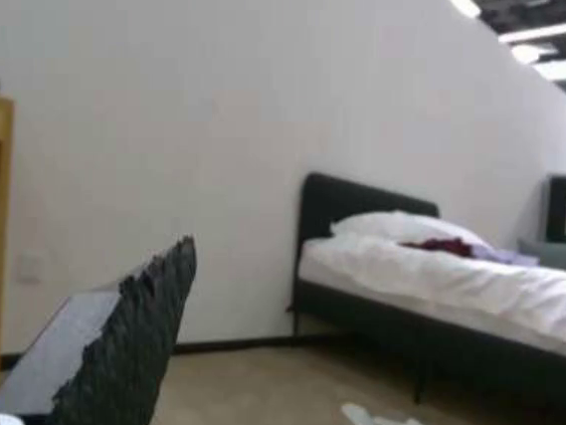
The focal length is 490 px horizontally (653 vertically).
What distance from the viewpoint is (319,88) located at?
10.296ft

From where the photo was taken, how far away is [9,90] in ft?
7.193

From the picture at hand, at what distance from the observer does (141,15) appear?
2.489 metres

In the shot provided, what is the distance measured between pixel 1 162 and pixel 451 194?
3.235m

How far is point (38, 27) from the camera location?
7.371ft

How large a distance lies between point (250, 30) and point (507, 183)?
2.959m

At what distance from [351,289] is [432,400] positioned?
2.076ft

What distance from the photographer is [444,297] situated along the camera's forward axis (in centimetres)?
218.0

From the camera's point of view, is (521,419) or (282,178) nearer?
(521,419)

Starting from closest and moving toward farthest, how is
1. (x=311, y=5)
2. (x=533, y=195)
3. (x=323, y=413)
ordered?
(x=323, y=413), (x=311, y=5), (x=533, y=195)

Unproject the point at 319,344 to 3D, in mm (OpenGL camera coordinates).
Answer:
(247, -656, -3181)

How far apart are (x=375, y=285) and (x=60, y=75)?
5.340ft

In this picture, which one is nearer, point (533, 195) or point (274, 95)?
point (274, 95)

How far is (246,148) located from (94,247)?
894 millimetres

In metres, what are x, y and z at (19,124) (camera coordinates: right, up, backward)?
(-1.076, 0.266, -2.217)

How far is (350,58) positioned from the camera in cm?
328.3

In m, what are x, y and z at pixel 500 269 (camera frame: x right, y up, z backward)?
(0.960, -0.185, -2.025)

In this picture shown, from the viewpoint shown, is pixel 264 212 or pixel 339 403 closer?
pixel 339 403

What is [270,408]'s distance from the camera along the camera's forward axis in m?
2.046

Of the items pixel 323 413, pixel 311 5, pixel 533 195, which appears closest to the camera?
pixel 323 413

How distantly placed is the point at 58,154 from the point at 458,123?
300.9cm

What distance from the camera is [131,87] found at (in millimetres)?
2478

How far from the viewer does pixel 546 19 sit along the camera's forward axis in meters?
7.040
